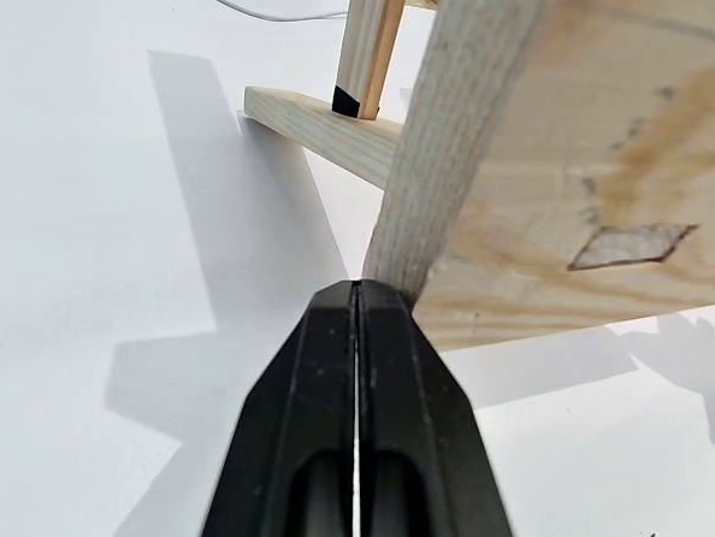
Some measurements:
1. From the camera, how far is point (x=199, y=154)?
Roughly 0.236 m.
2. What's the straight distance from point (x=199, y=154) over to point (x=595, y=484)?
Roughly 0.296 m.
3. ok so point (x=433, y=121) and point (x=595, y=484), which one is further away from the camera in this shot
Point (x=595, y=484).
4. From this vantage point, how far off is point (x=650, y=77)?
Roughly 0.072 m.
